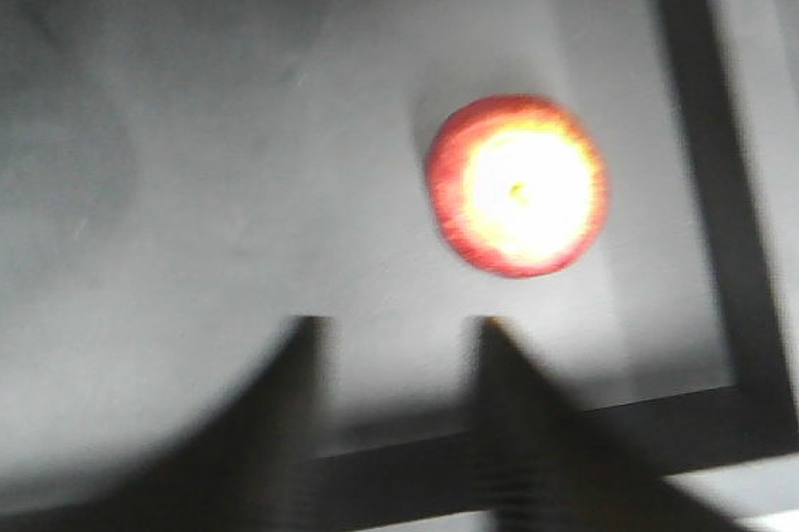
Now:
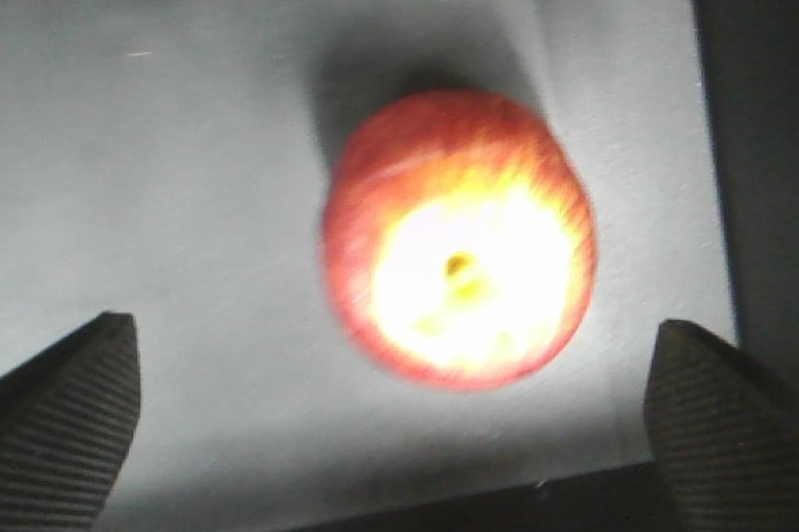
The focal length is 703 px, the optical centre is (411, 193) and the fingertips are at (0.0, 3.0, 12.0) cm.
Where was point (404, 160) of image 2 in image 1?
[483, 119]
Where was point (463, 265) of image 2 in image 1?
[520, 189]
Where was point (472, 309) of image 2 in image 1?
[527, 214]
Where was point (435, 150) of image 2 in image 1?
[502, 113]
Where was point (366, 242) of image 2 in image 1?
[460, 166]
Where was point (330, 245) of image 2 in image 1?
[436, 173]
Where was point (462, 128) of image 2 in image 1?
[519, 103]
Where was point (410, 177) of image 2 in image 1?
[487, 127]
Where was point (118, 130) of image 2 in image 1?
[283, 132]
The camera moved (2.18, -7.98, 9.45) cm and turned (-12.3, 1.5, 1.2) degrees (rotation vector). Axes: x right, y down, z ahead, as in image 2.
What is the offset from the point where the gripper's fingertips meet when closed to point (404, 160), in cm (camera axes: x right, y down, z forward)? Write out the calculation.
Match in image 1: (483, 119)
Lens distortion: small
Without the rotation = (483, 119) rotated by (12.3, -1.5, -1.2) degrees = (464, -41)
Disparity in y = -41 - 160 = -201 px
Pixels from centre = -41 - 193 = -234 px
Depth = (focal length × move down - pixels from centre × move ahead) / disparity = (703 × (-7.98) - (-234) × 9.45) / (-201) = (-5609.94 - (-2211.3)) / (-201) = -3398.64 / (-201) = 16.9 cm
Right of the camera = (x - centre x) × depth / focal length = (404 - 411) × 16.9 / 703 = -0.2 cm
Down from the camera = (y - centre y) × depth / focal length = (160 - 193) × 16.9 / 703 = -0.8 cm
Offset = (right, down, depth) - fingertips = (-0.2, -0.8, 16.9) - (0.0, 3.0, 12.0) = (-0.2, -3.8, 4.9) cm
Between the fingers? no
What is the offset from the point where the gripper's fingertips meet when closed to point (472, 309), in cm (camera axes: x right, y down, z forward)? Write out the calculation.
Match in image 1: (527, 214)
Lens distortion: small
Without the rotation = (527, 214) rotated by (12.3, -1.5, -1.2) degrees = (509, 60)
Disparity in y = 60 - 309 = -249 px
Pixels from centre = 60 - 193 = -133 px
Depth = (focal length × move down - pixels from centre × move ahead) / disparity = (703 × (-7.98) - (-133) × 9.45) / (-249) = (-5609.94 - (-1256.85)) / (-249) = -4353.09 / (-249) = 17.5 cm
Right of the camera = (x - centre x) × depth / focal length = (472 - 411) × 17.5 / 703 = 1.5 cm
Down from the camera = (y - centre y) × depth / focal length = (309 - 193) × 17.5 / 703 = 2.9 cm
Offset = (right, down, depth) - fingertips = (1.5, 2.9, 17.5) - (0.0, 3.0, 12.0) = (1.5, -0.1, 5.5) cm
Between the fingers? no
